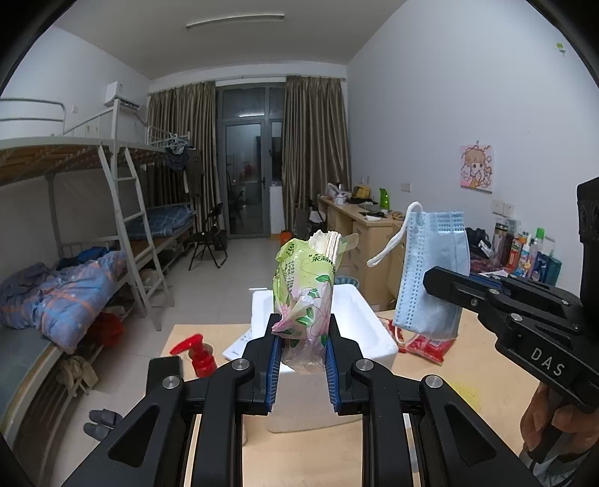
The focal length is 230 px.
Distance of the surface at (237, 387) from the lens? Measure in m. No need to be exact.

0.07m

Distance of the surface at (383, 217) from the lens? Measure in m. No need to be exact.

1.88m

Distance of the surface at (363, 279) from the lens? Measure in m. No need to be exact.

1.90m

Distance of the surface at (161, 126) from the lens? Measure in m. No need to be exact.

2.80m

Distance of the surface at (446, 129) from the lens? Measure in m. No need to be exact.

1.27m

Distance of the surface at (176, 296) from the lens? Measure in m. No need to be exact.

2.04m

